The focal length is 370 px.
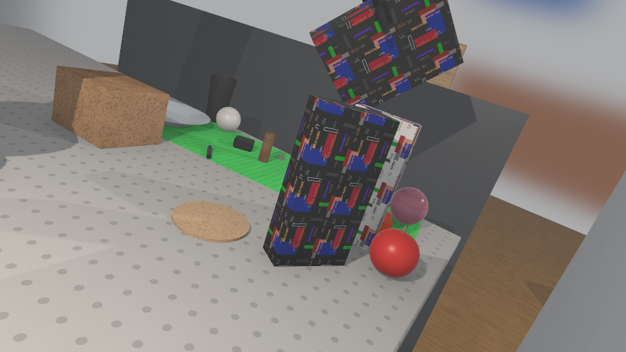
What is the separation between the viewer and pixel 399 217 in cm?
63.6

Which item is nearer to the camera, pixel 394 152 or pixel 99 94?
pixel 394 152

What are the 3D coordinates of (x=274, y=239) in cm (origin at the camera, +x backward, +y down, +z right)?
(-41.5, 7.1, -4.4)

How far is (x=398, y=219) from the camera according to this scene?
2.108 feet

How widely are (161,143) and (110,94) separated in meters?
0.143

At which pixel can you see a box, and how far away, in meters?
(328, 183), 0.394 meters

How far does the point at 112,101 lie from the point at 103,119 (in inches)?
1.20

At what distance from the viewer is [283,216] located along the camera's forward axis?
40.3 cm

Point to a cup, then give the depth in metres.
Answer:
(219, 94), 0.887 metres

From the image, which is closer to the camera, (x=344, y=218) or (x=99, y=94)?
(x=344, y=218)

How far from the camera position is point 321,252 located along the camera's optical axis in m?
0.432

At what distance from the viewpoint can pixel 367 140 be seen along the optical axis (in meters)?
0.393

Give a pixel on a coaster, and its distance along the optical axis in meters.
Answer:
[210,221], 0.451 meters

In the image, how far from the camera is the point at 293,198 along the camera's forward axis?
0.389 meters

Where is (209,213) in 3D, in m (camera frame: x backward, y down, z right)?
(-0.469, 0.047, -0.132)

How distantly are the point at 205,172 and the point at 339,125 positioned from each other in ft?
1.022

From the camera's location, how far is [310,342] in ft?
1.047

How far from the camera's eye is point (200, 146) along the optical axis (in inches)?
28.09

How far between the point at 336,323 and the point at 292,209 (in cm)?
12.0

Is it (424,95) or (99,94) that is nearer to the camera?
(99,94)
